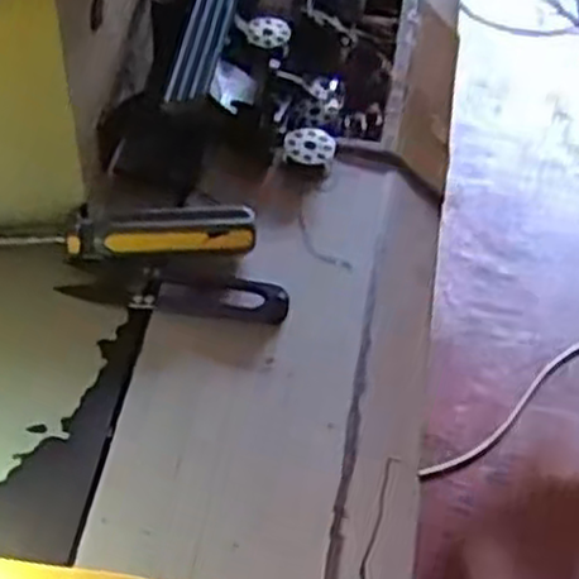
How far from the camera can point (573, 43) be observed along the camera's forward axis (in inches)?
80.67

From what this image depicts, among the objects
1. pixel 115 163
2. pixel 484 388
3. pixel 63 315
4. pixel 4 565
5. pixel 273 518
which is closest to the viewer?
pixel 4 565

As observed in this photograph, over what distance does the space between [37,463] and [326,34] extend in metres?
0.297

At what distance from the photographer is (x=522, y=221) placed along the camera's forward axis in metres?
1.681

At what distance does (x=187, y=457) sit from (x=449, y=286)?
1208 mm

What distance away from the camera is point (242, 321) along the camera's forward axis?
41.4cm

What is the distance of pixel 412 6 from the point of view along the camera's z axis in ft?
1.919

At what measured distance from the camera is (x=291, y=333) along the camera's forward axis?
41.1cm

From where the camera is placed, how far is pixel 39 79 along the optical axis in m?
0.386

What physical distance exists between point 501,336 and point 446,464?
279mm

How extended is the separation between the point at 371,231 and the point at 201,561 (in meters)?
0.192

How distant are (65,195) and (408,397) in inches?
7.03

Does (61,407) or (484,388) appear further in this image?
(484,388)

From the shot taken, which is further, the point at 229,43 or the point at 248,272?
the point at 229,43

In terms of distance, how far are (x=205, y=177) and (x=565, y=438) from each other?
98.4 centimetres

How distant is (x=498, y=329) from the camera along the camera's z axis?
1.489 m

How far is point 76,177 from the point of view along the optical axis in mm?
424

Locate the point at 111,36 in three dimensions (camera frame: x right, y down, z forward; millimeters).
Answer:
(-79, -110, 426)

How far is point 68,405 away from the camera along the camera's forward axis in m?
0.377

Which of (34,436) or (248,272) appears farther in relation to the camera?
(248,272)

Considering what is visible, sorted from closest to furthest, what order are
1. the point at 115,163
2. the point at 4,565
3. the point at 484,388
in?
the point at 4,565, the point at 115,163, the point at 484,388

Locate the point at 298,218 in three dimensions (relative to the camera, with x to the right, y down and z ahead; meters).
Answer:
(0.003, -0.033, 0.463)

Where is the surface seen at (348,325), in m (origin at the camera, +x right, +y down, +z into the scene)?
(0.025, 0.017, 0.417)
